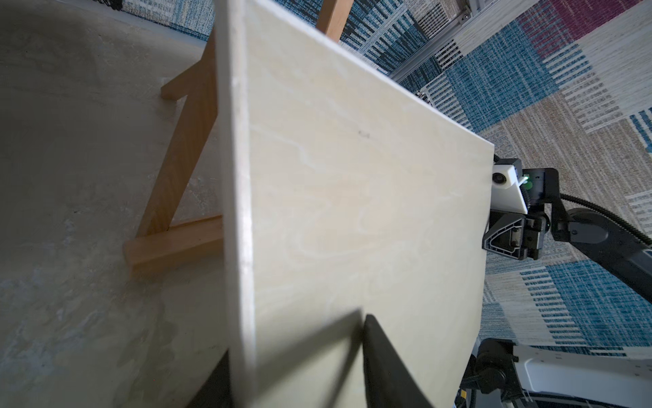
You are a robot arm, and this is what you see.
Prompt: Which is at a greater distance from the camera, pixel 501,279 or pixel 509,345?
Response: Pixel 501,279

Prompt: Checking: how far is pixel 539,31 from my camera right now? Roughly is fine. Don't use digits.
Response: Fifty-eight centimetres

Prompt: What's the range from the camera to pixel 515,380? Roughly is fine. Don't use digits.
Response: Forty-three centimetres

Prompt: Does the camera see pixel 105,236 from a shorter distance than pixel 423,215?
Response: No

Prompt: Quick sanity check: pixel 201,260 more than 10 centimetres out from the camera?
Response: Yes

